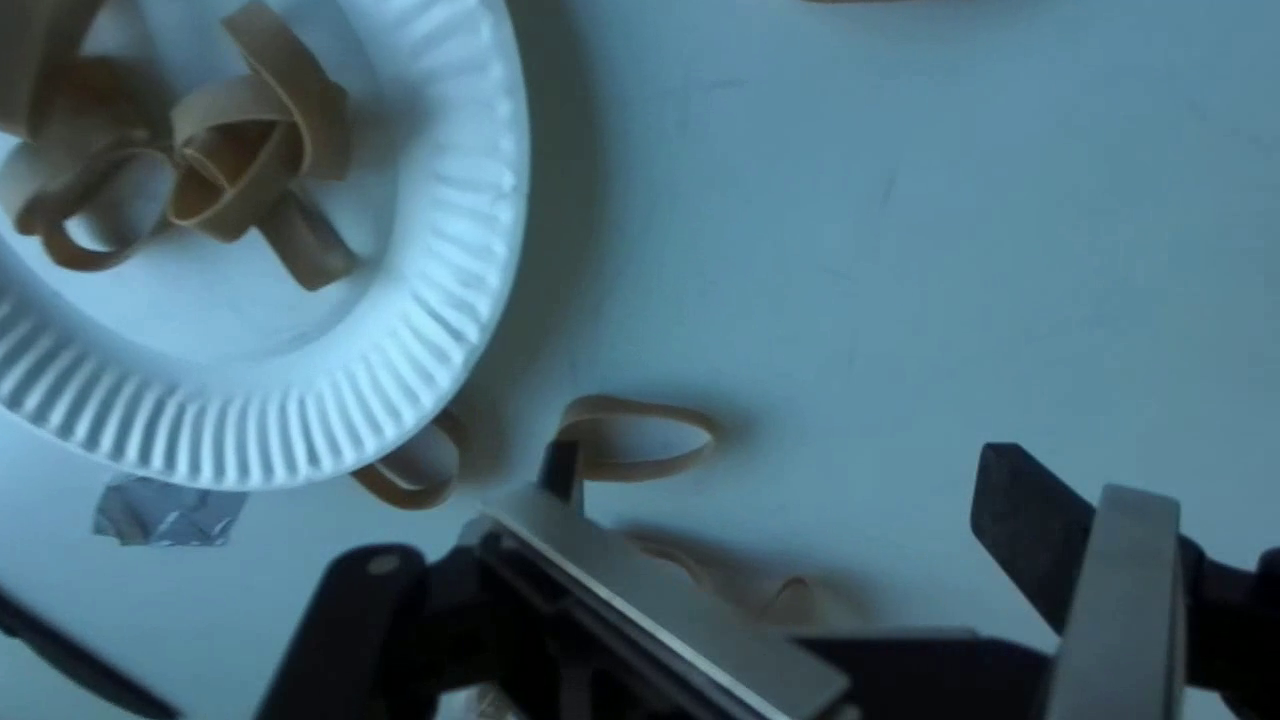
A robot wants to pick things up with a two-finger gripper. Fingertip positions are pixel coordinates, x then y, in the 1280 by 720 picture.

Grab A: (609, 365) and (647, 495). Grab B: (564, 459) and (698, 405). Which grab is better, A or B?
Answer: A

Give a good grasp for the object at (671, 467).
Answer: [[635, 496], [643, 372]]

